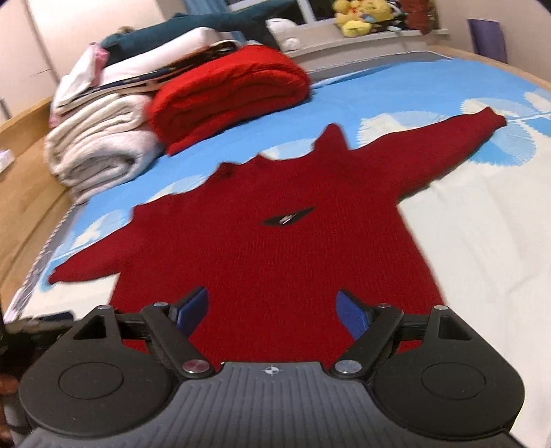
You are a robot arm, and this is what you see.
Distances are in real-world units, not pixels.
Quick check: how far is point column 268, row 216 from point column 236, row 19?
~0.837 meters.
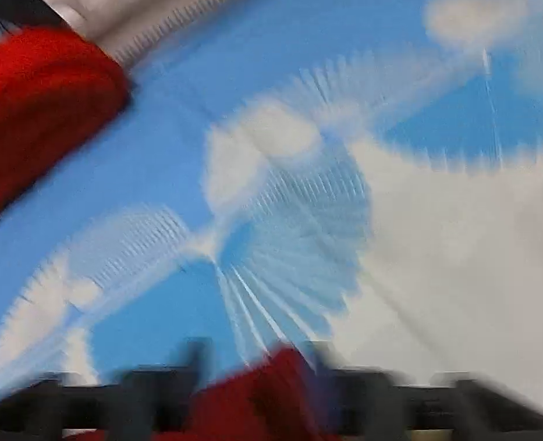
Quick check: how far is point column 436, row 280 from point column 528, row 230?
~0.066 meters.
